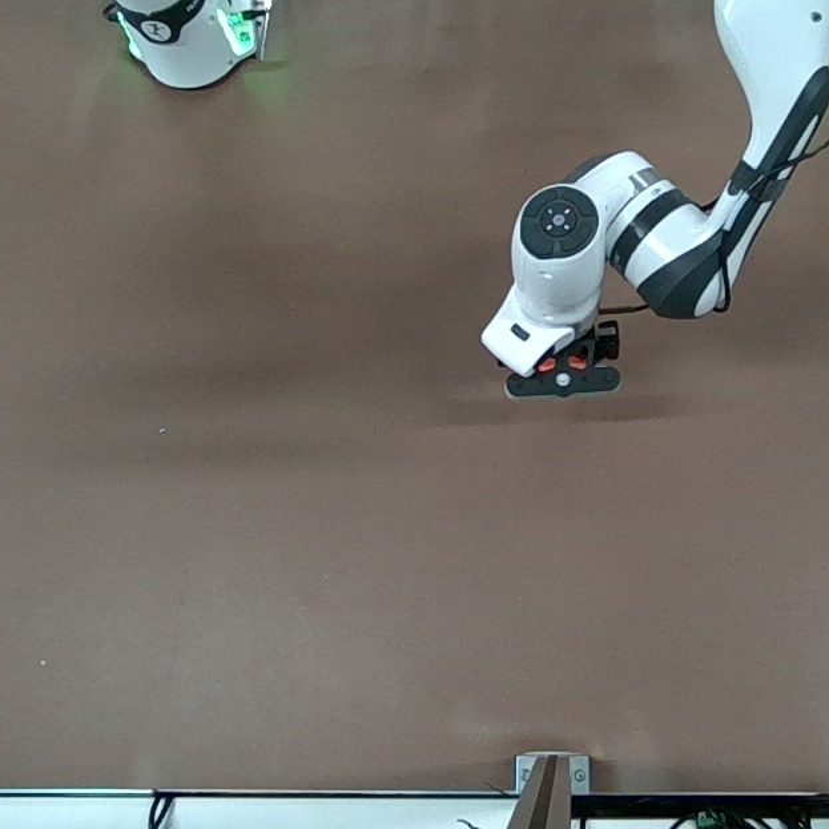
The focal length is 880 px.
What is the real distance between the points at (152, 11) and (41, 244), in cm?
35.2
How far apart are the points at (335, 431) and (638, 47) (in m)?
0.705
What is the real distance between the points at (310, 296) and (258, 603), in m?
0.398
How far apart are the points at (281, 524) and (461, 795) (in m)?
0.373
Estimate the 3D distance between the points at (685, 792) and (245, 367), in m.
0.735
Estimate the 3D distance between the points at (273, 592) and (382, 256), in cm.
45.5
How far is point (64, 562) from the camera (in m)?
1.055
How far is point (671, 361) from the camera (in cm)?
112.9
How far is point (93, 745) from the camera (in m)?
0.982
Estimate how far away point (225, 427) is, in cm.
111.5
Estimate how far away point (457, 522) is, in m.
1.064
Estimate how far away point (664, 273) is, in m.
0.793
